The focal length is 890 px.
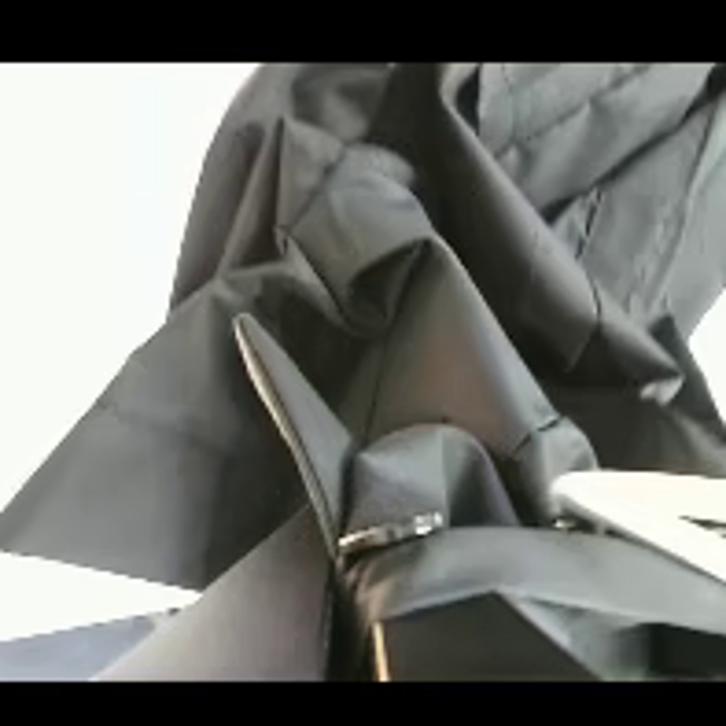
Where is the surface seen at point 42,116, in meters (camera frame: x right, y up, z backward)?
(-0.078, 0.060, -0.213)

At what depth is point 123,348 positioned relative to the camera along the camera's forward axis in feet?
0.829

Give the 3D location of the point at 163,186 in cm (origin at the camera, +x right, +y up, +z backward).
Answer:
(-5.5, 4.9, -24.3)

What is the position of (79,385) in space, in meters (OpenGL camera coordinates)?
(-0.080, -0.006, -0.245)

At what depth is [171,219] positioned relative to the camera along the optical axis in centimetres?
25.0

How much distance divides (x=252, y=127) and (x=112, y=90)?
43 mm

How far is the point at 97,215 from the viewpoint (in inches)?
9.10

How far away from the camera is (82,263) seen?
233mm

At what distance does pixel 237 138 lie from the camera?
0.251 meters

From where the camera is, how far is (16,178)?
0.213 m

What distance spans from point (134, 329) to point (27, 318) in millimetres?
34

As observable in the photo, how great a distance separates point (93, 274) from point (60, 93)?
0.155 ft

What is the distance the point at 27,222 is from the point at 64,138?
23mm

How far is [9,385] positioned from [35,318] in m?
0.019

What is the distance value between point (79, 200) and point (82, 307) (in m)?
0.029

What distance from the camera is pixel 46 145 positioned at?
21.6 centimetres

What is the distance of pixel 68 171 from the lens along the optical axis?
222mm

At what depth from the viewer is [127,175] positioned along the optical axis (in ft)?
0.768
